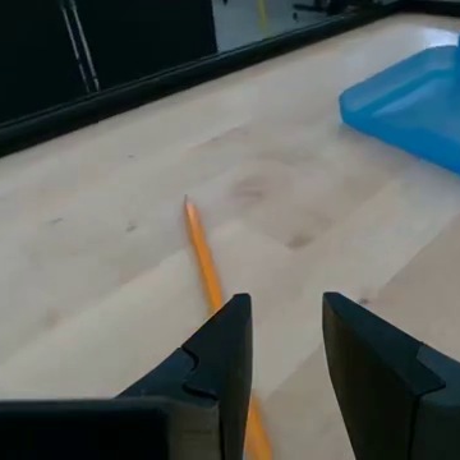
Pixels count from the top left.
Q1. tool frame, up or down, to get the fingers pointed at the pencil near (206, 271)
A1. down

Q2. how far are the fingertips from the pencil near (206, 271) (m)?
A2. 0.106

